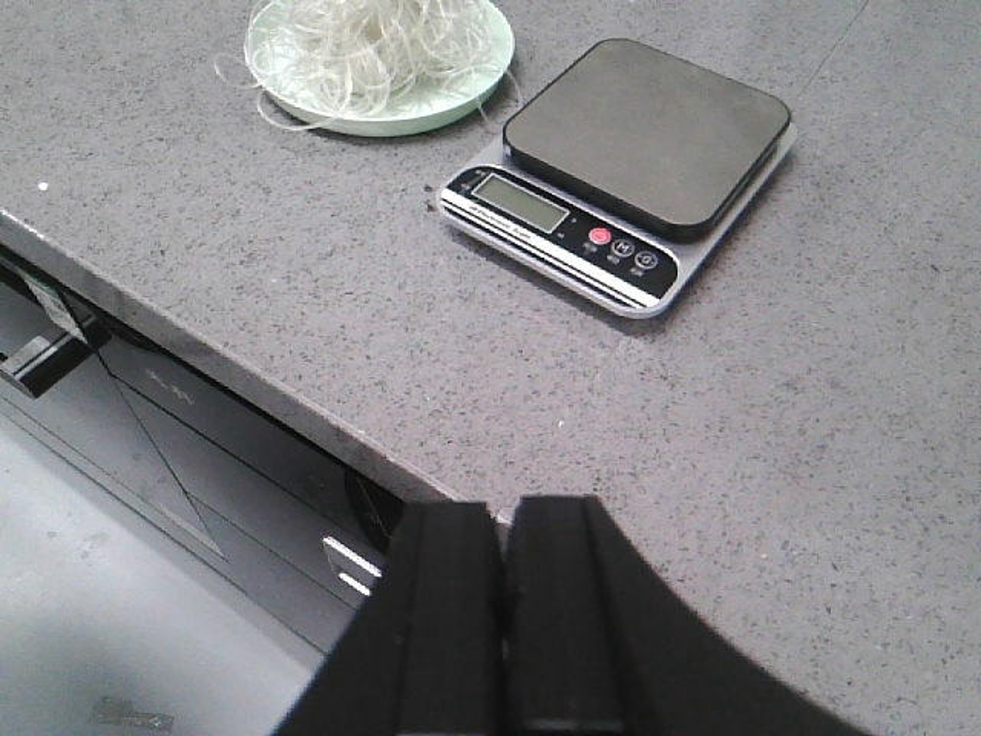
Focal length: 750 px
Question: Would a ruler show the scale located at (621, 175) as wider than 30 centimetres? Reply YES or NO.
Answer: NO.

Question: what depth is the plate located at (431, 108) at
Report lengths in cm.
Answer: From where the picture was taken, the plate located at (431, 108) is about 49.7 centimetres away.

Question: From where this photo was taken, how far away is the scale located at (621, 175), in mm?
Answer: The distance between the lens and the scale located at (621, 175) is 425 millimetres.

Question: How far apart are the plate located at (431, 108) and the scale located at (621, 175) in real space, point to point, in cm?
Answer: The straight-line distance between the plate located at (431, 108) and the scale located at (621, 175) is 14.7 centimetres.

